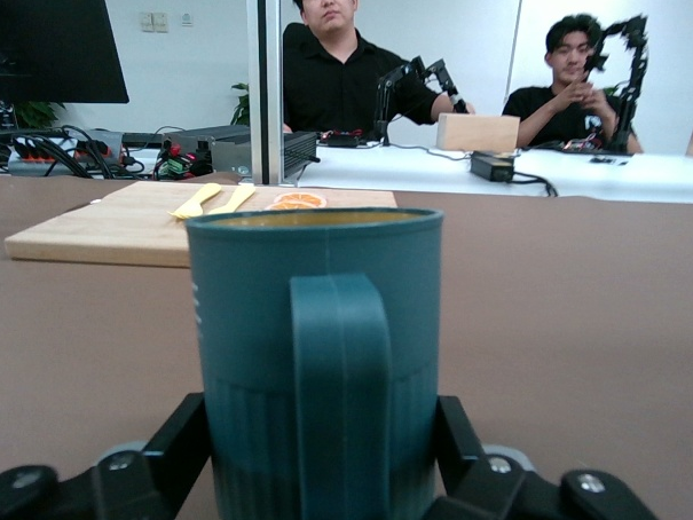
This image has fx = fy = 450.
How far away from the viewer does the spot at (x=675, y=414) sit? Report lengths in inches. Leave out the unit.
8.1
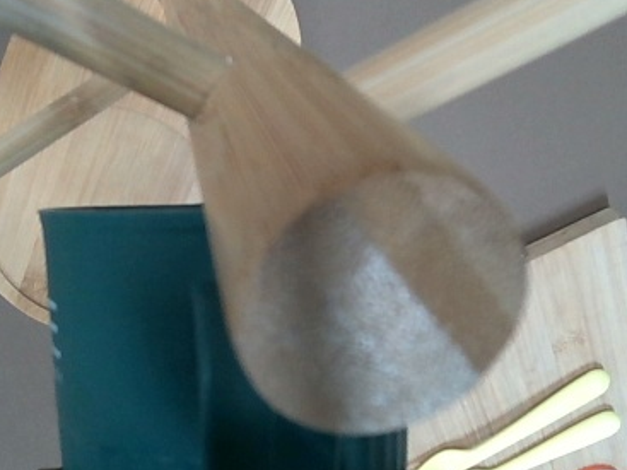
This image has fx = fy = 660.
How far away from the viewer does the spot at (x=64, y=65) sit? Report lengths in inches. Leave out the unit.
11.8
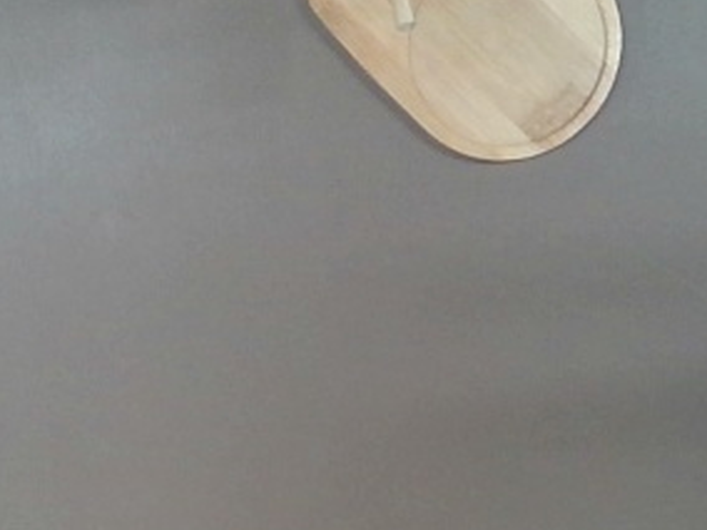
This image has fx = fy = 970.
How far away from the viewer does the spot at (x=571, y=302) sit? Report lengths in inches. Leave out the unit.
25.3
